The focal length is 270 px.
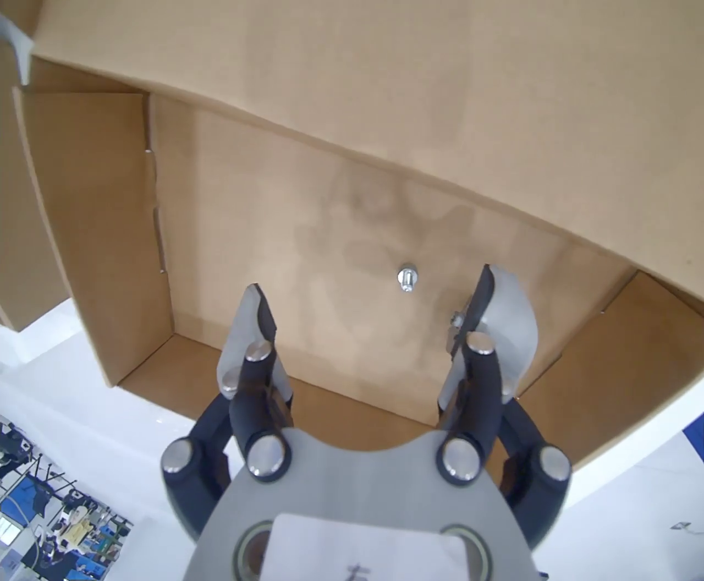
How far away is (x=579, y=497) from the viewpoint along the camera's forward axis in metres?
0.281

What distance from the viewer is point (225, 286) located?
201 millimetres

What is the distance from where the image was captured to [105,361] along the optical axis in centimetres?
17.2

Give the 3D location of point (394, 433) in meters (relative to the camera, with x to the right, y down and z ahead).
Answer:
(0.029, 0.137, 0.232)

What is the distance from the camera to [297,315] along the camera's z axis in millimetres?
205

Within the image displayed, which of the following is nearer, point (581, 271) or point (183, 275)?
point (581, 271)

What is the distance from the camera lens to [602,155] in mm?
76

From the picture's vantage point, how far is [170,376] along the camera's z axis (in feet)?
0.692

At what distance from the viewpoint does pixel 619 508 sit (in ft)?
4.524

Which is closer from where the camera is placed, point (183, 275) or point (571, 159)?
point (571, 159)

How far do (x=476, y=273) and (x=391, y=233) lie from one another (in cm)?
5.8

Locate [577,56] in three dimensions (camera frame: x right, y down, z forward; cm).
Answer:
(6.0, -6.3, 6.9)

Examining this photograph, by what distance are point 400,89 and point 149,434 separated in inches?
19.42

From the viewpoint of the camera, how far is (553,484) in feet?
0.221

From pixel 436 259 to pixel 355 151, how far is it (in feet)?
0.328

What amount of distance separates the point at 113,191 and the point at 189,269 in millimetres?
73

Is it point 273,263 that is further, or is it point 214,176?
point 273,263

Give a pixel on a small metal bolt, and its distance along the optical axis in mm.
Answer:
[408, 280], 167 mm
